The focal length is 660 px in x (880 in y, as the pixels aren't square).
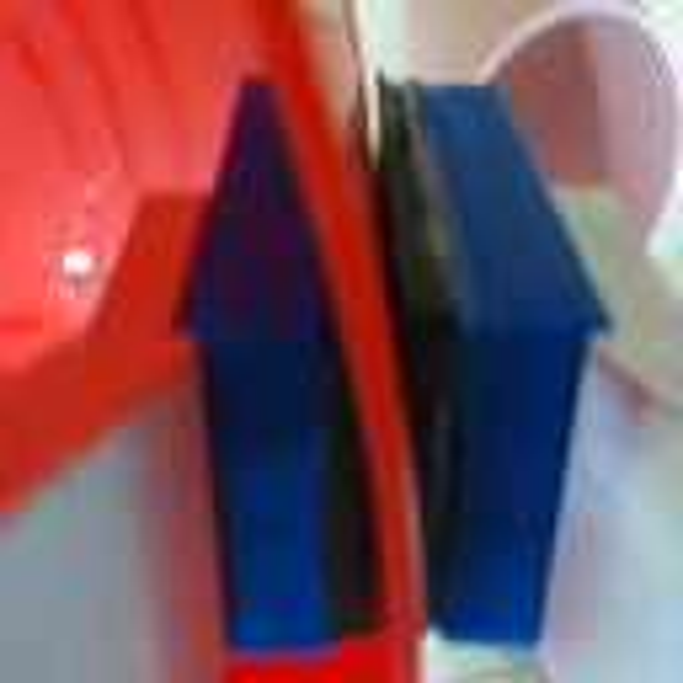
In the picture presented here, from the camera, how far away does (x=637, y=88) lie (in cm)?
24.9

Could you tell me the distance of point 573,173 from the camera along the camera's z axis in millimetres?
268

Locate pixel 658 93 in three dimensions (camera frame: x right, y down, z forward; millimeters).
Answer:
(114, -66, 239)

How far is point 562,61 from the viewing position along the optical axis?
27.9 cm

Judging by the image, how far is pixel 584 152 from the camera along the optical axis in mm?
267

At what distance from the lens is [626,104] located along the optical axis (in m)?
0.256

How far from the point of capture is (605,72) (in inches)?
10.39

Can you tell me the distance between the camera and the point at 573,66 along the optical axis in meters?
0.274

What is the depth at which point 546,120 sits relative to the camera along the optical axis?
286 mm

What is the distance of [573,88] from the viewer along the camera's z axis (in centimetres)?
27.7
